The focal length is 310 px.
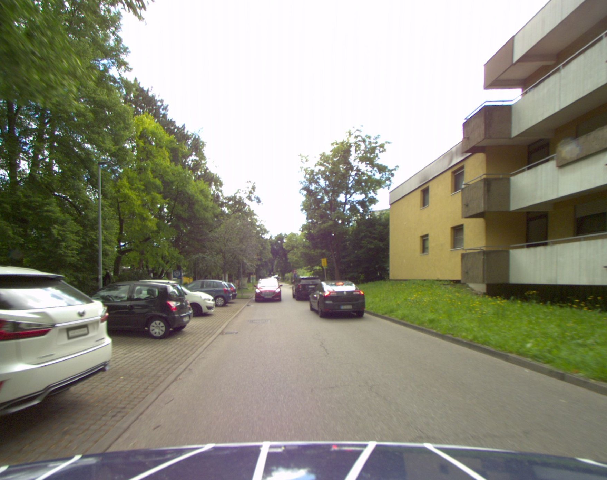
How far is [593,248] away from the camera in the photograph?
388 inches

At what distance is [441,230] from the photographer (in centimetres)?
1773

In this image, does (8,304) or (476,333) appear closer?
(8,304)

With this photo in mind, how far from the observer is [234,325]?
36.5 ft

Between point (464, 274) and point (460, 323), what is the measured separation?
582cm

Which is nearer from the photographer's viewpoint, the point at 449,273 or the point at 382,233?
the point at 449,273

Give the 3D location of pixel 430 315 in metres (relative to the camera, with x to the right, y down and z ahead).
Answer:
(3.94, 2.43, 10.23)

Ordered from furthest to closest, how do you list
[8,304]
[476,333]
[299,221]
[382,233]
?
[299,221] > [382,233] > [476,333] > [8,304]

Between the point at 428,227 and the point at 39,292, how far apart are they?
18.9 metres

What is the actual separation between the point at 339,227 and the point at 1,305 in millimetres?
25786

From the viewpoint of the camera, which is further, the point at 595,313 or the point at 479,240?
the point at 479,240

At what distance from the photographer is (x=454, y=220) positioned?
16572 millimetres

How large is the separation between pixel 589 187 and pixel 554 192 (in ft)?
3.68

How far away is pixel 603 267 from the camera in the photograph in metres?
9.53

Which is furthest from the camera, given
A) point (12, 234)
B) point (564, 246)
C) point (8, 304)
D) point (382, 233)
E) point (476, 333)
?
point (382, 233)

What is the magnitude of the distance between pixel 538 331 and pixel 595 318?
9.30ft

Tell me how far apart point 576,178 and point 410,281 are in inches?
424

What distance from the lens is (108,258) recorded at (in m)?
16.2

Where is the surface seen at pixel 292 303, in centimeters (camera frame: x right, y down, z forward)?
(-86, 419, 2031)

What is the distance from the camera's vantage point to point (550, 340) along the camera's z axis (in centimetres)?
659

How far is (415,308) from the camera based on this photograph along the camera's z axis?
1124cm

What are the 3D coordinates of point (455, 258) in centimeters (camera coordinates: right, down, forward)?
(722, 103, 1626)

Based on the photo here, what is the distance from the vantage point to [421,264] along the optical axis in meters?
19.6
